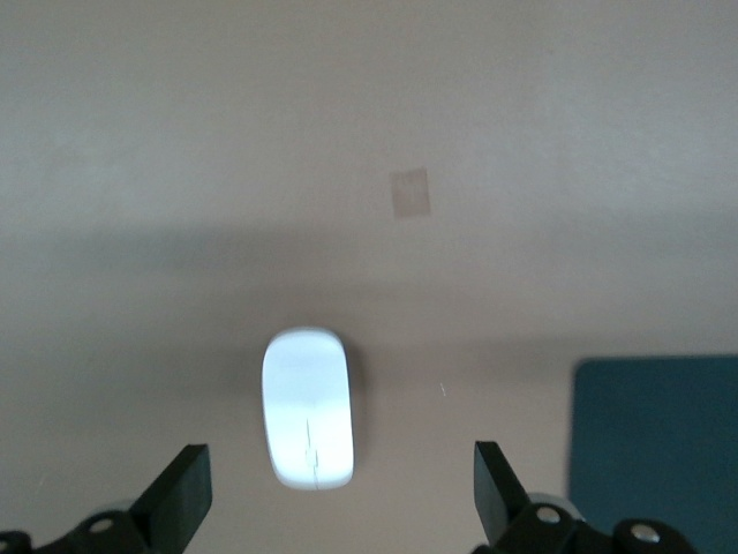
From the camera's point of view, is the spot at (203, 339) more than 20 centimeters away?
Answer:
yes
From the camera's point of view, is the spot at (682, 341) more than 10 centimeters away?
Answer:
yes
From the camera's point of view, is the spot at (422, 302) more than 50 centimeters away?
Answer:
no
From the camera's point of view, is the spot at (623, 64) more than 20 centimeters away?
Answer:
yes
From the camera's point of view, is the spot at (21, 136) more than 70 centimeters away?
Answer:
no
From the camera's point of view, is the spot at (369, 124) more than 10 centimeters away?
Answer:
yes
